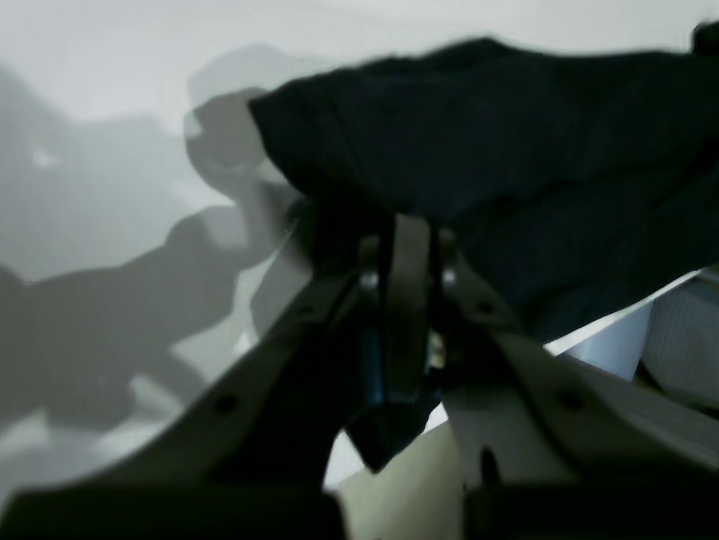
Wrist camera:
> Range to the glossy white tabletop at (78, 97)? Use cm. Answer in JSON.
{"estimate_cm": 11.4}
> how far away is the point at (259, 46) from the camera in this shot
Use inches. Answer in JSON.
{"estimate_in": 5.3}
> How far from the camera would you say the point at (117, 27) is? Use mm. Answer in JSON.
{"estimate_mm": 114}
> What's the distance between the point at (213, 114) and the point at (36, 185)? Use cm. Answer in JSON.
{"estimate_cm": 4.8}
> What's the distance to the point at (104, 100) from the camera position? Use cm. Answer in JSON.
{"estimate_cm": 11.7}
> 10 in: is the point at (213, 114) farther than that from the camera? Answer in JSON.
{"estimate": false}
